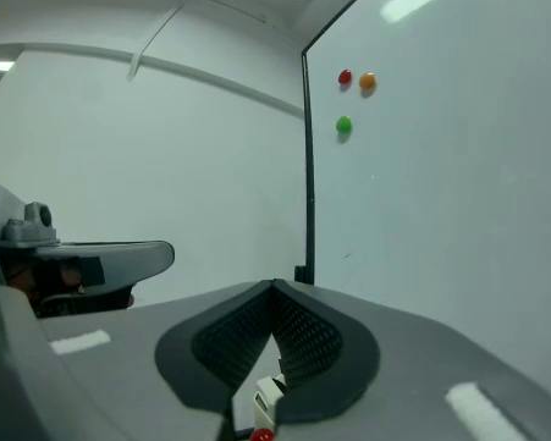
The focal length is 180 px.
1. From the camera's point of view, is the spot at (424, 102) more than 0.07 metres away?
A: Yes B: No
A
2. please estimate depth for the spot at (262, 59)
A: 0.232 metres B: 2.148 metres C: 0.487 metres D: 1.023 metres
D
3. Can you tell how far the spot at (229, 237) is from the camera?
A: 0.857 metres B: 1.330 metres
A
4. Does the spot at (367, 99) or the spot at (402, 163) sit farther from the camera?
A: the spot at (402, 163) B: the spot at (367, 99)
B
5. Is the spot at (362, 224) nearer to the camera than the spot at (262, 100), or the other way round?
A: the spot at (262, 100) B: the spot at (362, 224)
B
